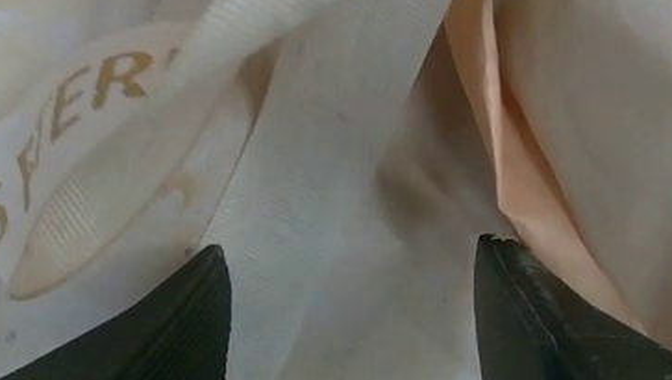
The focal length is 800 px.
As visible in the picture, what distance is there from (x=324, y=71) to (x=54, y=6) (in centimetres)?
5.4

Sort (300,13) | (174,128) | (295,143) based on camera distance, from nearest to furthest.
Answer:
(300,13), (174,128), (295,143)

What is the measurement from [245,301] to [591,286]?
0.07 m

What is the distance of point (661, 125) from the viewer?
111 mm

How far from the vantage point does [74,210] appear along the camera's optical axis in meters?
0.12

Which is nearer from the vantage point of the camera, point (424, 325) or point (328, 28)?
point (328, 28)

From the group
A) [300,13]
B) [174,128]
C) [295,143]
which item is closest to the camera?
[300,13]

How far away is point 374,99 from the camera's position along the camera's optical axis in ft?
0.46

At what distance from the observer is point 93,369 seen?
0.295ft

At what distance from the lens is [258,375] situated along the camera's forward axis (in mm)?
157

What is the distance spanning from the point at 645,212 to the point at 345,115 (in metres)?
0.06

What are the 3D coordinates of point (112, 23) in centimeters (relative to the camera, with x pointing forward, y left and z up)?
(15.2, 4.2, 3.2)

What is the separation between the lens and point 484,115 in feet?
0.43

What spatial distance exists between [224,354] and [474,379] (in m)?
0.05

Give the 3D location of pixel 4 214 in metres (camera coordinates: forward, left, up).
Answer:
(0.124, 0.051, -0.004)

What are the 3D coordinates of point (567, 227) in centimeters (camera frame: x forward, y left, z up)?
(13.2, -3.9, -0.6)

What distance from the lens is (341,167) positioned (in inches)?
6.08

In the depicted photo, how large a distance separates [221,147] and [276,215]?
17 millimetres

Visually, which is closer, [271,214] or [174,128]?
[174,128]

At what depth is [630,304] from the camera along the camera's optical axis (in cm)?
12.6

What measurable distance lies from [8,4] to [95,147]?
0.06 metres

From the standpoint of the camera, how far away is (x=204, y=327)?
0.12 meters
